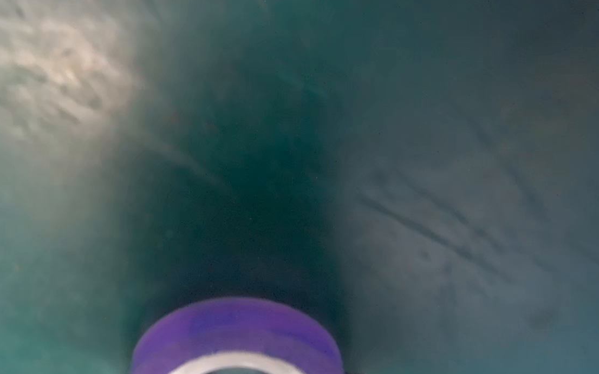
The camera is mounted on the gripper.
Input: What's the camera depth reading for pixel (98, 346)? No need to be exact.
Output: 83 mm.
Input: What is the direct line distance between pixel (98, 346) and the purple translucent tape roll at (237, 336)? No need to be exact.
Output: 43 mm.
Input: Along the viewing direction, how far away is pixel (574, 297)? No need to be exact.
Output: 98 mm.
